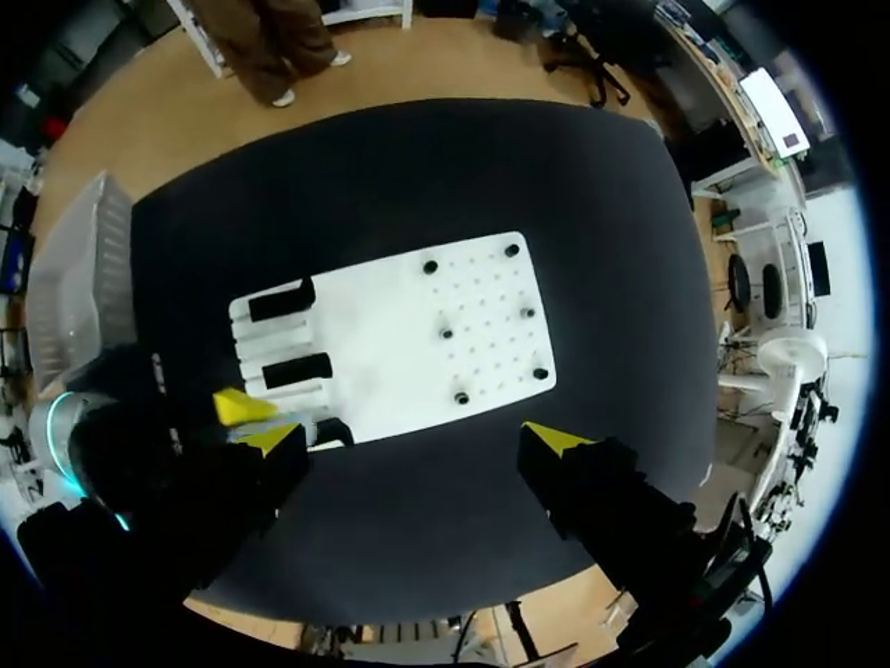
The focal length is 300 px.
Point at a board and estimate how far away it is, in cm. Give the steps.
Location: (416, 334)
Opposite edges: (372, 261), (414, 430)
Apparent size = sqrt((414 - 372)**2 + (430 - 261)**2) = 174 px
Actual size ~ 15.8 cm
Distance = focal length * actual size / apparent size = 300 * 15.8 / 174 = 27.2 cm
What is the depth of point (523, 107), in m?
0.284
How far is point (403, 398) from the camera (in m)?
0.258
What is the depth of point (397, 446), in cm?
26.1
